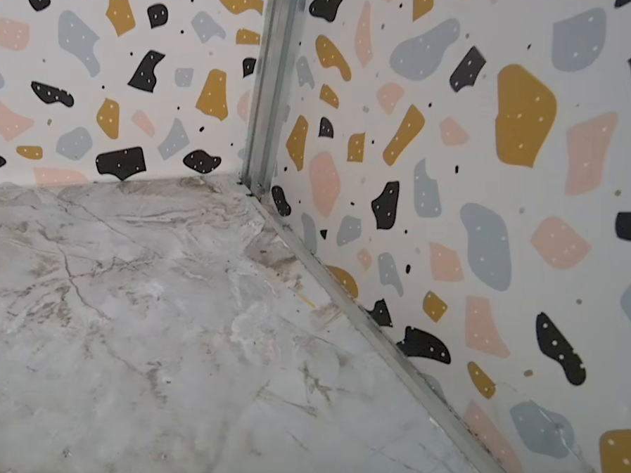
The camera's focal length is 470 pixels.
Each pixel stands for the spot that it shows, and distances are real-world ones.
Q: Distance between the point at (448, 378) and the point at (169, 197) please
Tell me briefly.
A: roughly 0.296 meters
Q: Distance between the point at (82, 299) and the point at (420, 274) please
Tell me briefly.
A: roughly 0.272 meters
Q: Distance between the point at (516, 365) and the point at (167, 353) please
Tell me briefly.
A: roughly 0.236 meters
Q: Is the point at (420, 274) nearer than 0.5 meters to the camera or not? Reply YES or NO.
A: YES
Q: depth check: the point at (169, 197) beyond the point at (448, 378)? Reply YES or NO.
A: YES
Q: Depth estimate for the point at (167, 353), please. Answer in a sentence.
A: It's 0.300 meters away.
Q: What's the depth to the point at (383, 101)? Tell me briefly.
A: 0.444 meters from the camera.
Q: please estimate depth for the point at (82, 299)
Tell me briefly.
A: About 0.319 meters from the camera.
